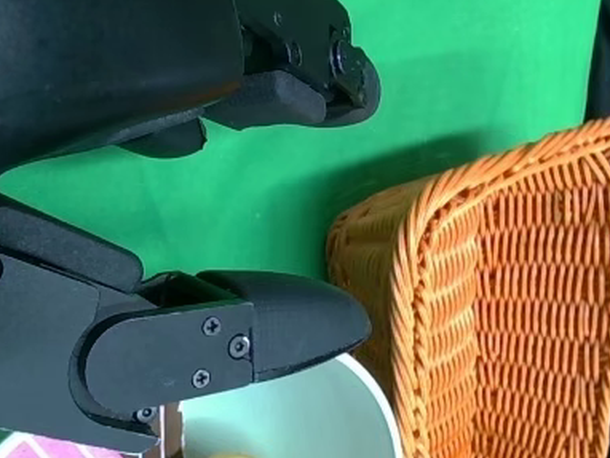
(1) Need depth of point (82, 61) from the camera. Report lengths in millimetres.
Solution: 78 mm
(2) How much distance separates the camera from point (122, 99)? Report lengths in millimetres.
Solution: 84 mm
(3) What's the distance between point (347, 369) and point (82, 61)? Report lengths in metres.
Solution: 0.182 m
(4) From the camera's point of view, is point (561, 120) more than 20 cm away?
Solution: yes
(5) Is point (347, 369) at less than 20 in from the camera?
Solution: yes
